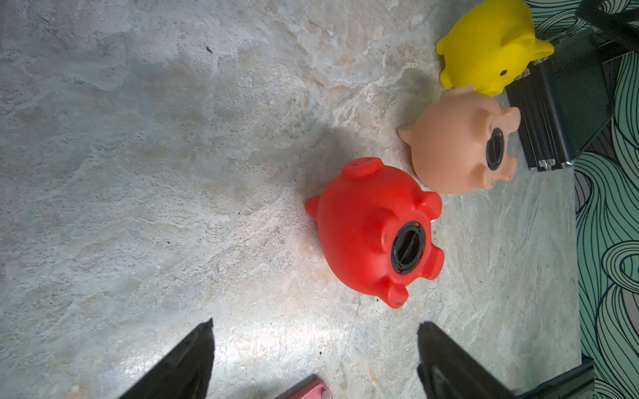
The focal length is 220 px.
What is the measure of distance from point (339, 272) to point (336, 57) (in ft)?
0.789

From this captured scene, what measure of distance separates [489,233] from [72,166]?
0.549m

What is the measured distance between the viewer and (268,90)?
0.782 ft

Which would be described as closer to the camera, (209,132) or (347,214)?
(347,214)

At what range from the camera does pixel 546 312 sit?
47.2 cm

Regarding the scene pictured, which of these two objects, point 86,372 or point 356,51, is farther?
point 356,51

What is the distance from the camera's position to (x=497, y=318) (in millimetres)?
394

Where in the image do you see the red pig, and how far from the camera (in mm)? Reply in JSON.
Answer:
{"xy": [376, 231], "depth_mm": 161}

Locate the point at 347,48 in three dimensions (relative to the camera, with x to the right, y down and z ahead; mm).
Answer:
(42, -186, 285)

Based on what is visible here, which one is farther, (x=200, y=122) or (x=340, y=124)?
(x=340, y=124)

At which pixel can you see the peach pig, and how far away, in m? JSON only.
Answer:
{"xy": [459, 149], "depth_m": 0.239}

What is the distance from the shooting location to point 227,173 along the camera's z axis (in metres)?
0.216

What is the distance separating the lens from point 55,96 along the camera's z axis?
6.68 inches

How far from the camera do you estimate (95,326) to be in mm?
171

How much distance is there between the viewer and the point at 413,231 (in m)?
0.188

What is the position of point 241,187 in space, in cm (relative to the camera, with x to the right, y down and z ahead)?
(-7.2, -1.5, 22.1)

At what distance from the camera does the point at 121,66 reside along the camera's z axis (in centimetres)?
18.7

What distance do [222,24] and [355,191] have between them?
0.206 metres

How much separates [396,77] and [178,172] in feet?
0.990
